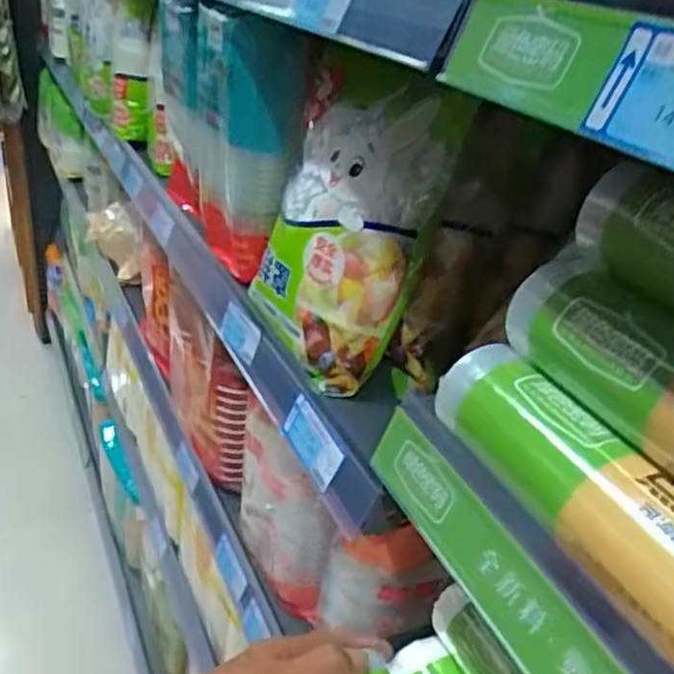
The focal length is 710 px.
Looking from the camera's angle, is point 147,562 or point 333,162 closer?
point 333,162

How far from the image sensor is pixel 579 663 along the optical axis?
0.30 metres

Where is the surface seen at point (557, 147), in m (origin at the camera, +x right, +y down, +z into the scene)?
(0.157, -0.135, 0.509)

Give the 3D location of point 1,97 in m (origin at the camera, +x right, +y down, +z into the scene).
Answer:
(-0.935, -0.668, 1.976)

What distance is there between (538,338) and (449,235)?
0.20 m

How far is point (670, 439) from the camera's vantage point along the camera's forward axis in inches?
11.09

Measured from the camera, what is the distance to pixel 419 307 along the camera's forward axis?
0.56 metres

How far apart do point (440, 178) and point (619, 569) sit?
30.6 cm

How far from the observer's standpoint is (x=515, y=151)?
1.652 feet

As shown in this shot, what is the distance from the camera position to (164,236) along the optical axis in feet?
2.87

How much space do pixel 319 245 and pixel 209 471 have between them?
43.2 cm

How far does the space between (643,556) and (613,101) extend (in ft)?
0.55

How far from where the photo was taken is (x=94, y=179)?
5.074ft

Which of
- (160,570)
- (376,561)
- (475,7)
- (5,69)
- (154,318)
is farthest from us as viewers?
(5,69)

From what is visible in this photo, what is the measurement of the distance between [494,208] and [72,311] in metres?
1.81

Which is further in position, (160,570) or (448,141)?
(160,570)

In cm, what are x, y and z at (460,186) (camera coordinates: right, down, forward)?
(8.8, -10.7, 50.9)

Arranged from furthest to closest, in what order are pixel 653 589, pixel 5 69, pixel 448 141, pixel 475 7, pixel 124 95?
pixel 5 69 → pixel 124 95 → pixel 448 141 → pixel 475 7 → pixel 653 589

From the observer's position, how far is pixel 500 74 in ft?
0.94

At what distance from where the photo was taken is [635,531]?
0.902ft

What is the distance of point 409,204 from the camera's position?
502 mm

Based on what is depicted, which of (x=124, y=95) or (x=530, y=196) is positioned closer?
(x=530, y=196)

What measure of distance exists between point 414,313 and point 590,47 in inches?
12.51
